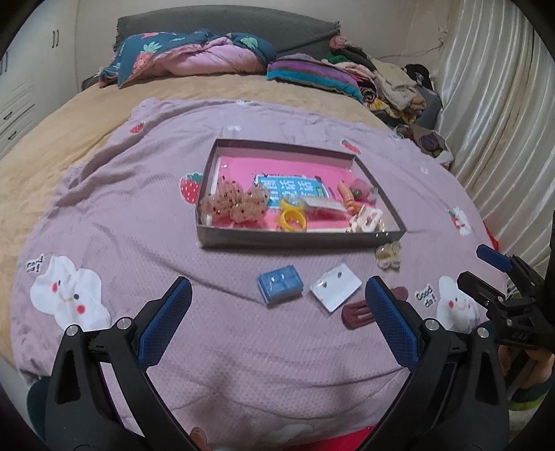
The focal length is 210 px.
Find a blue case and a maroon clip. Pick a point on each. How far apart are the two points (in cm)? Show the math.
Blue case: pixel (280, 285), depth ~ 21.8 cm
Maroon clip: pixel (360, 314), depth ~ 23.0 cm
Offset across the image ~ 10.9 cm
Depth offset = 23.0 - 21.8 = 1.2 cm
Total distance = sqrt(offset across the image**2 + depth offset**2) = sqrt(10.9**2 + 1.2**2) = 11.0 cm
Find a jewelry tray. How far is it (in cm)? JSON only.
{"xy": [298, 240], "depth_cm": 26.0}
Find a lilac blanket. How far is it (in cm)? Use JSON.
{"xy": [215, 347], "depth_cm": 17.9}
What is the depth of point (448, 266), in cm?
30.8
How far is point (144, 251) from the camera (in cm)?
22.8
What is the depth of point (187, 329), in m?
0.184
